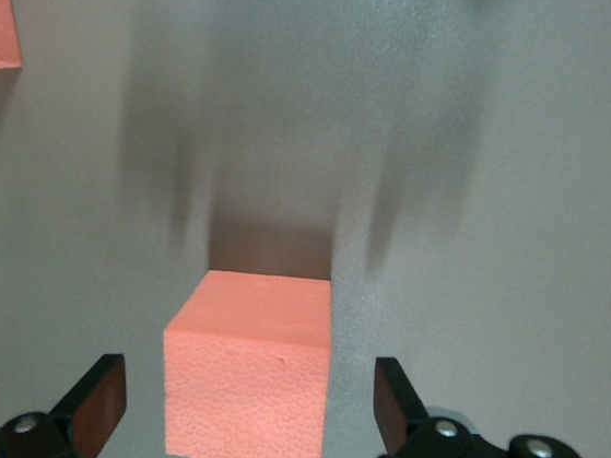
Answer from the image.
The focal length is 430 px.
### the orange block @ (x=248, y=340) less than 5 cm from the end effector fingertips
yes

